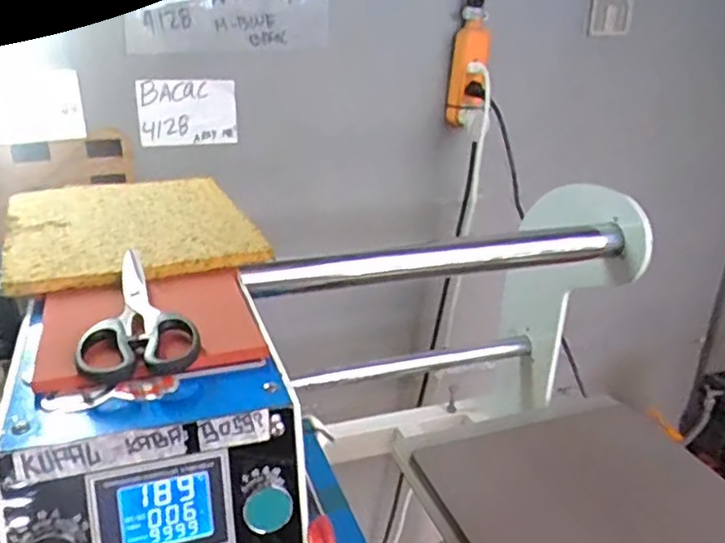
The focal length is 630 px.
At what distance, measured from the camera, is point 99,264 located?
0.488m

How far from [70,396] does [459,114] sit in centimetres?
94.8

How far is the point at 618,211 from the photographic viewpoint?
34.44 inches

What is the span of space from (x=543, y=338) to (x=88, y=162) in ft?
2.678

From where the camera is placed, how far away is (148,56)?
0.975m

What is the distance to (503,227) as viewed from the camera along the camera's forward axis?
1.149m

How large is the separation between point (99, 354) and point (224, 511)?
0.381ft

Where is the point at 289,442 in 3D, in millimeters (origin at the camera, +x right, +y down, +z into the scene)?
(-41, 96, 356)

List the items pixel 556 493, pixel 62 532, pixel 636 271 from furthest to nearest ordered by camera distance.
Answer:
pixel 556 493, pixel 636 271, pixel 62 532

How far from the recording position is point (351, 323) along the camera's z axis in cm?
140.8

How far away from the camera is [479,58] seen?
1.126 m

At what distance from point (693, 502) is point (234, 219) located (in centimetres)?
79.8

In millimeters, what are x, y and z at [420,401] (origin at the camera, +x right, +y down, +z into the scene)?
(127, 285, 1394)

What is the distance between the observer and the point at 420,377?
4.519 ft

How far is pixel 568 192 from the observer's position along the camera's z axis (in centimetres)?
96.4

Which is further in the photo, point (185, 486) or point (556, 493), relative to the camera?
point (556, 493)

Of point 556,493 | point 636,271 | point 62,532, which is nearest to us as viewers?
point 62,532

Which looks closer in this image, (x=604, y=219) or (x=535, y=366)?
(x=604, y=219)

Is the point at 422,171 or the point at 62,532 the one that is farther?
the point at 422,171

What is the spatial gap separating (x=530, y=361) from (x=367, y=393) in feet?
1.408

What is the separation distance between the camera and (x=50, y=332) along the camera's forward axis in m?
0.400

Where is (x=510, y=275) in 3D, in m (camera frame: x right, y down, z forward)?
(0.272, 0.007, 1.167)

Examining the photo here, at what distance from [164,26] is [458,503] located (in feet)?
2.953
